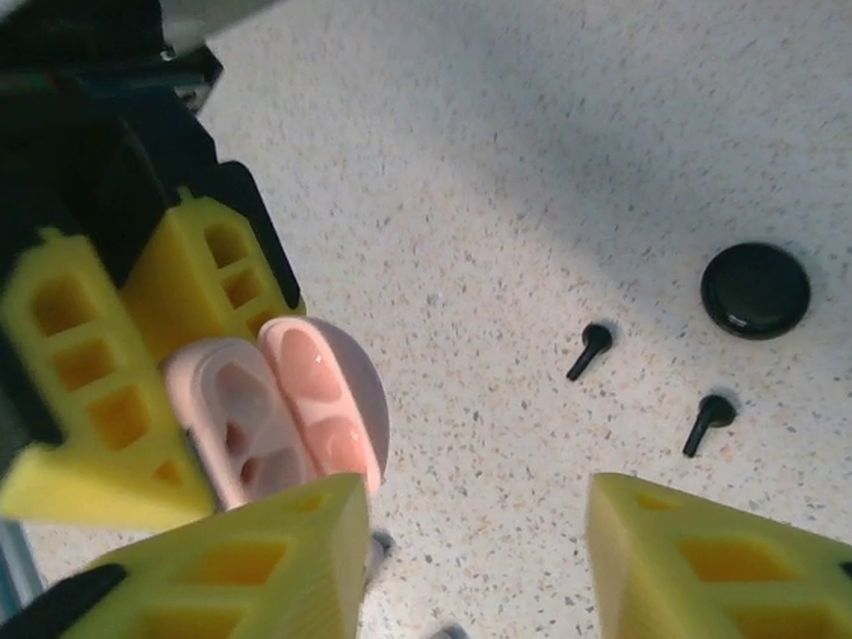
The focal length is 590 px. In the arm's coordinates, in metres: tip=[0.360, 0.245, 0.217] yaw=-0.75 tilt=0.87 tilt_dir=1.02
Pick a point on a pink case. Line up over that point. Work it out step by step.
Pink case: at (227, 401)
Where the gripper would land: (580, 514)
Error right in the picture ~ -0.058 m
Error up in the picture ~ 0.021 m
Picture right, in the arm's axes = (cos(yaw), sin(yaw)) = (cos(-0.75), sin(-0.75)) = (0.732, -0.682)
Picture up, in the arm's axes = (-sin(yaw), cos(yaw)) = (0.682, 0.732)
Move = error right * picture right + error up * picture up = -0.058 * (0.732, -0.682) + 0.021 * (0.682, 0.732) = (-0.028, 0.055) m
Goal = tip + move = (0.360, 0.245) + (-0.028, 0.055) = (0.332, 0.300) m
Distance to move = sqrt((-0.028)**2 + 0.055**2) = 0.062 m
Lined up before the move (within 0.02 m)? 0.062 >= 0.02, so no
